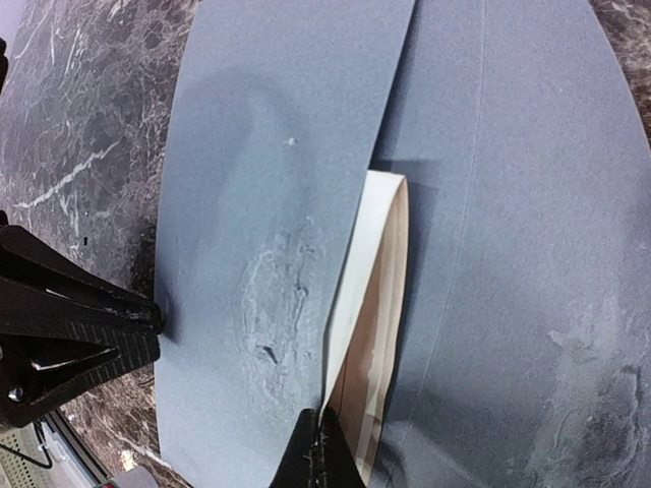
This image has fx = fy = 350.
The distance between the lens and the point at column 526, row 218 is 6.5 cm.
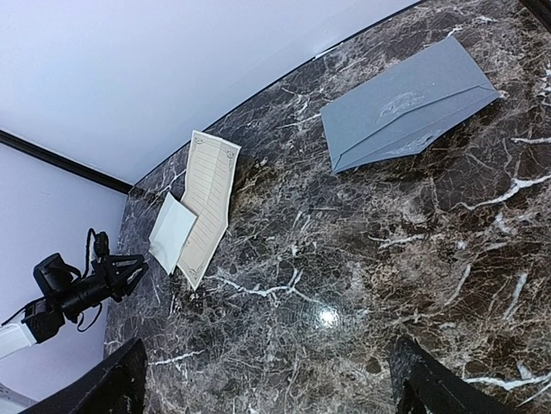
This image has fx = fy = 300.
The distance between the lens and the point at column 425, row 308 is 23.1 cm.
